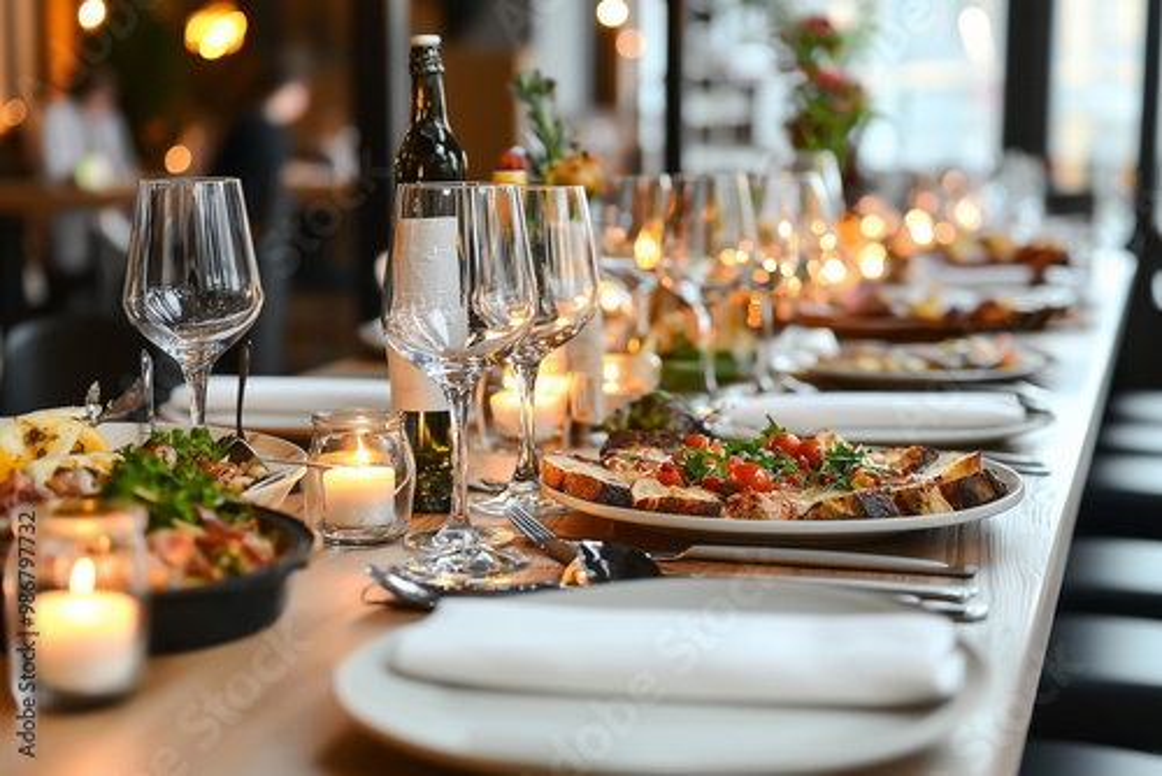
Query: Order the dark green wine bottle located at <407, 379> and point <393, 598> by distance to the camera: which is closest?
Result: Point <393, 598> is nearer the lens.
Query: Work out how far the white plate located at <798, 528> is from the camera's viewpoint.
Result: That's 113.6 cm.
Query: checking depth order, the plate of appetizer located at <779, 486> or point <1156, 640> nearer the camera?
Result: Looks like the plate of appetizer located at <779, 486>.
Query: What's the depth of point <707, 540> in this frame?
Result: About 116.5 cm from the camera.
